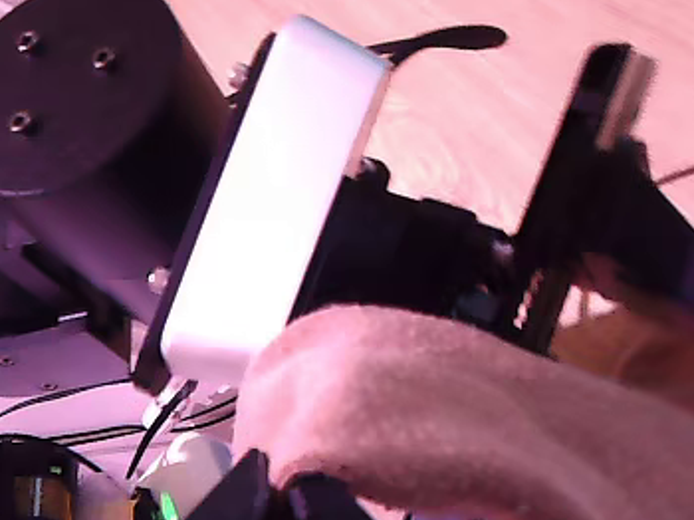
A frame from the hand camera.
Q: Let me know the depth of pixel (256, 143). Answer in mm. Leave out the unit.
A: 175
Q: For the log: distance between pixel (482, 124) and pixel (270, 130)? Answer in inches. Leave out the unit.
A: 14.8
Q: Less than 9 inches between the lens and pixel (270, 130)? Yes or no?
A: Yes
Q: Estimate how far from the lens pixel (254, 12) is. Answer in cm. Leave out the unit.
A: 72.9
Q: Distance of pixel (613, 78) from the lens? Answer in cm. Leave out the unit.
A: 23.3
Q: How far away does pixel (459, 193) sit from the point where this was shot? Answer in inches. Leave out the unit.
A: 21.0
